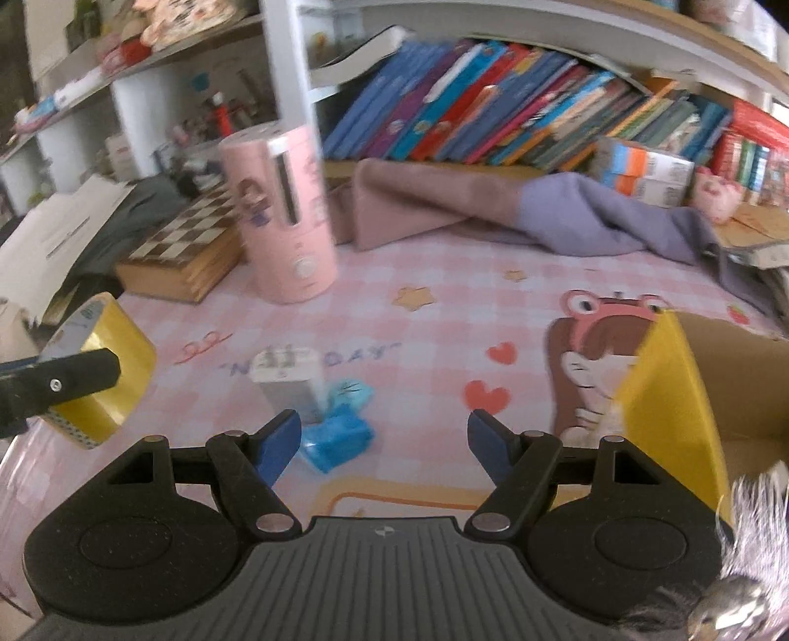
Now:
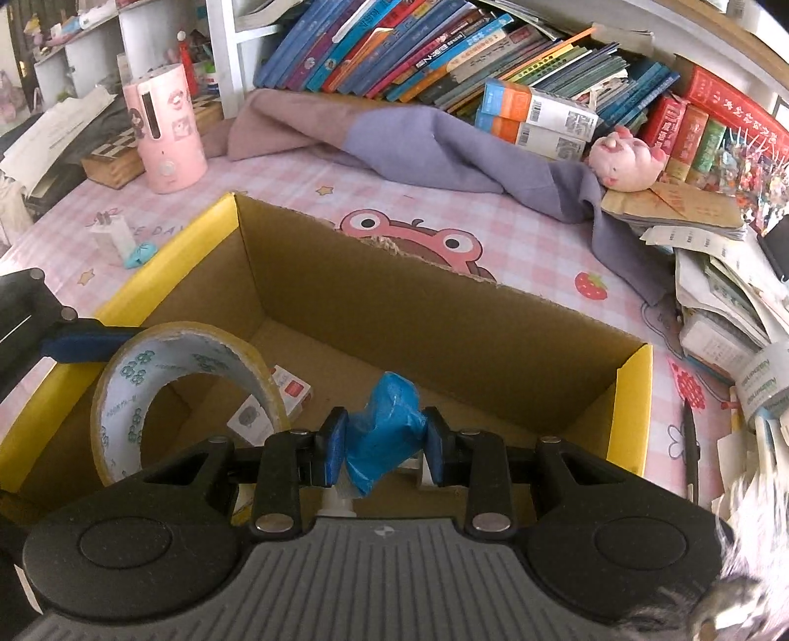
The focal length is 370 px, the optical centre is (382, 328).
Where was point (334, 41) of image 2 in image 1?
[426, 100]
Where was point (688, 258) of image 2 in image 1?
[788, 272]
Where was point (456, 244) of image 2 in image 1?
[657, 309]
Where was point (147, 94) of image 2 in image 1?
[281, 156]
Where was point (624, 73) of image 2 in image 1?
[696, 117]
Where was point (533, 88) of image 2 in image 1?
[637, 142]
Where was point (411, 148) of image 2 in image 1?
[576, 218]
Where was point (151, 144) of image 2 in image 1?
[280, 233]
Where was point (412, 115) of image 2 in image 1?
[566, 183]
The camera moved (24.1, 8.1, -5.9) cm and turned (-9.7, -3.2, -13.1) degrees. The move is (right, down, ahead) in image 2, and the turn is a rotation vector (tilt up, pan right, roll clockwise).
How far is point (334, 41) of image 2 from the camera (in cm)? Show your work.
Same point in image 1: (426, 100)
Lens distortion: too large to triangulate
Estimated depth ≈ 44.1 cm
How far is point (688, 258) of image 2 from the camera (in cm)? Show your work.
Same point in image 1: (788, 272)
Lens distortion: too large to triangulate
Estimated depth ≈ 26.4 cm
